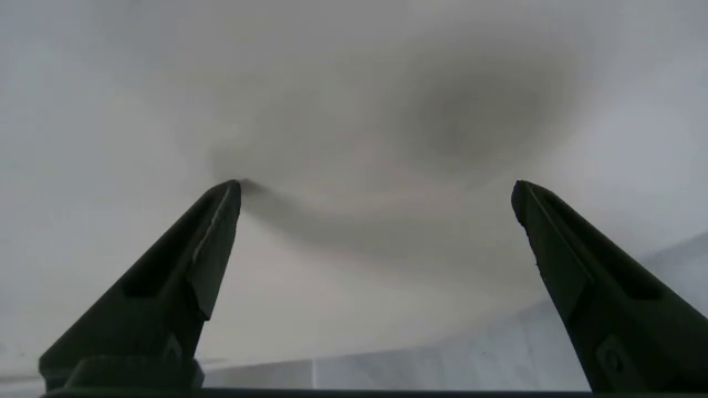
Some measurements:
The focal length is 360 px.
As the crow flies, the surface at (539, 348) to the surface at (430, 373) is 21.7cm.
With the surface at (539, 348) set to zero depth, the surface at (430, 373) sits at 12.0cm.
